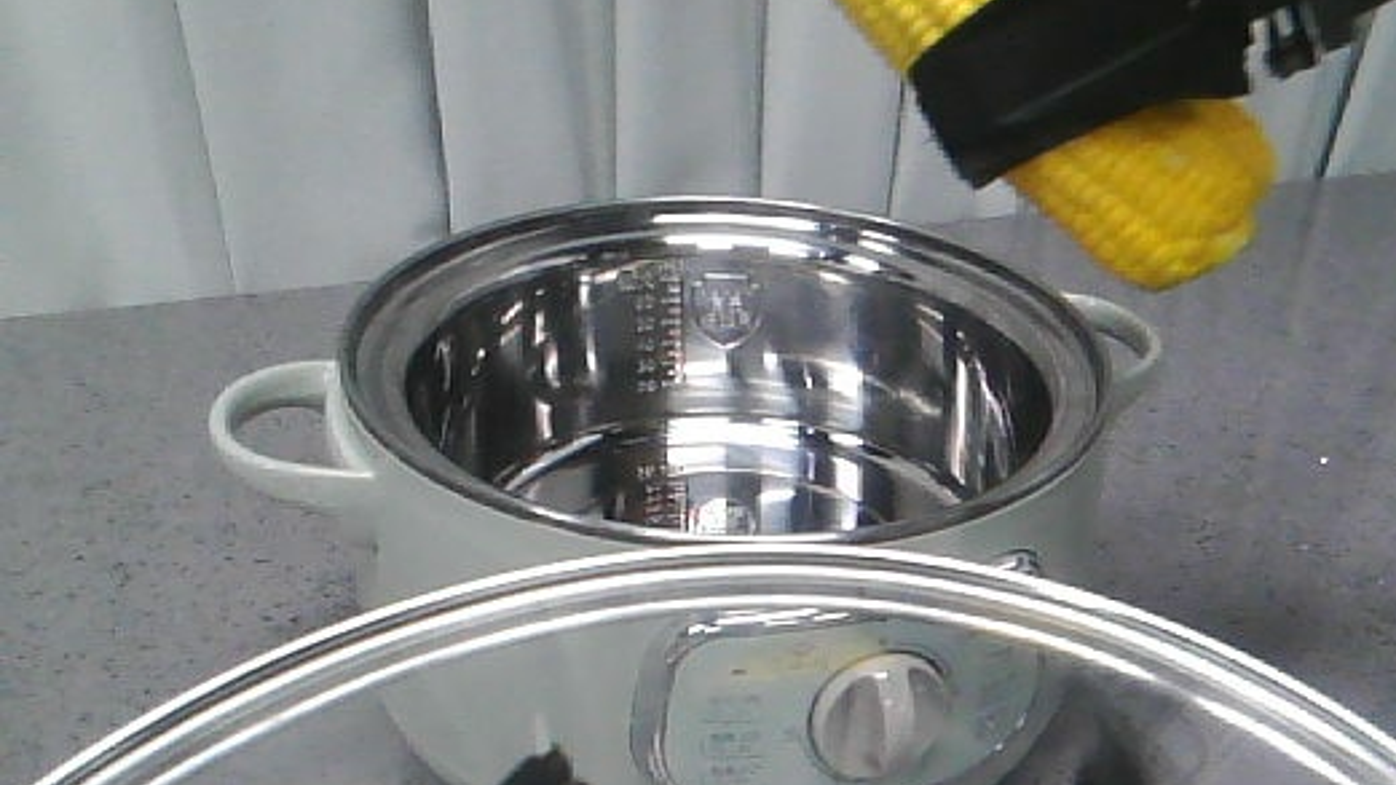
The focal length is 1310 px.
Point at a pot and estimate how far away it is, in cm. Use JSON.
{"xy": [617, 379], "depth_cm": 50.5}
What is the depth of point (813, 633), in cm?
31.3
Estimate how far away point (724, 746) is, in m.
0.33
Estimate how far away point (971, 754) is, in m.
0.37
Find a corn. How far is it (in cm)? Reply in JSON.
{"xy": [1158, 191], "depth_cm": 30.9}
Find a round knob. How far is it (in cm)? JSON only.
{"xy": [877, 714], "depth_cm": 33.2}
